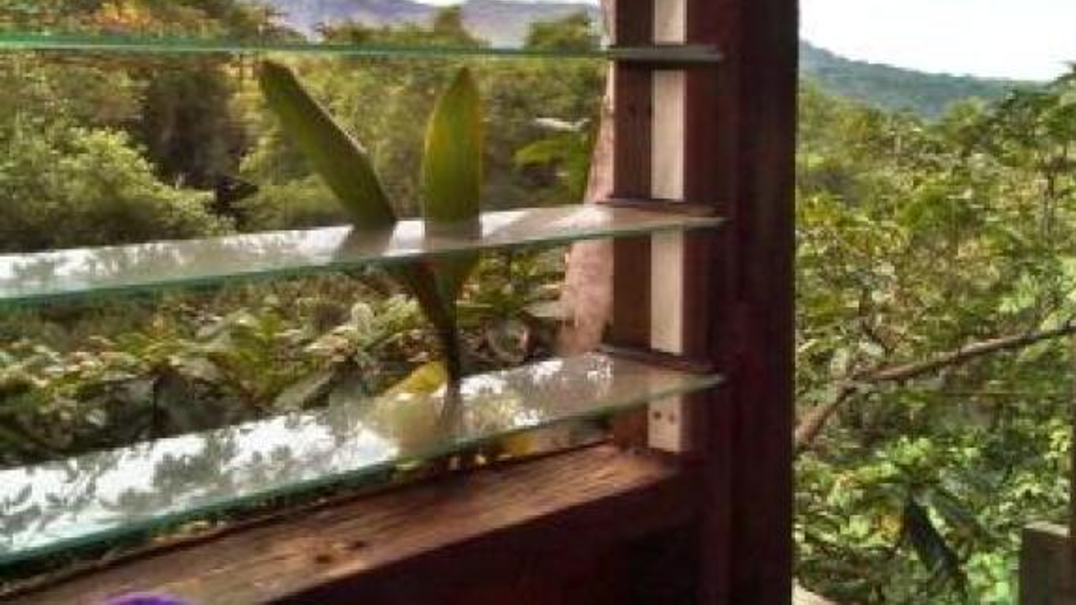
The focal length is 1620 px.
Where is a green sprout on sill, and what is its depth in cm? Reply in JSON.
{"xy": [375, 205], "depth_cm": 148.3}
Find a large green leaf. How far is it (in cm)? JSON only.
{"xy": [352, 186], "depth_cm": 148.3}
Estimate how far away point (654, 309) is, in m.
1.653
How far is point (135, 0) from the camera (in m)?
1.549
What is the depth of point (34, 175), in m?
1.537
